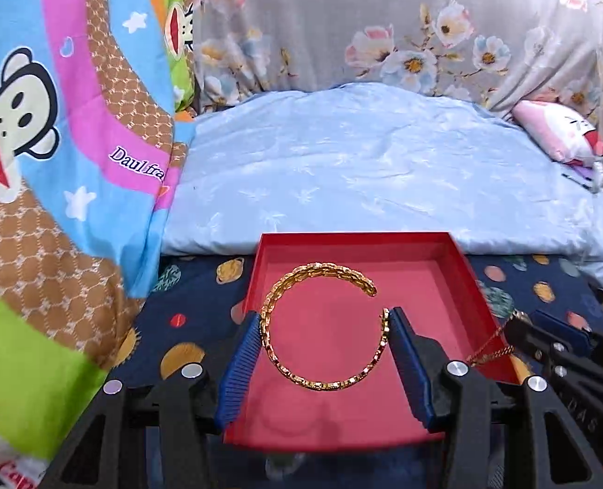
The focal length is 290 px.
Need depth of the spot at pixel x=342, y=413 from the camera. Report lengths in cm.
The depth is 21.8 cm.
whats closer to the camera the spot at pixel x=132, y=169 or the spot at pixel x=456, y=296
The spot at pixel x=456, y=296 is nearer.
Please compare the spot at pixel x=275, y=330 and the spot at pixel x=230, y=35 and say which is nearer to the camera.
The spot at pixel x=275, y=330 is closer.
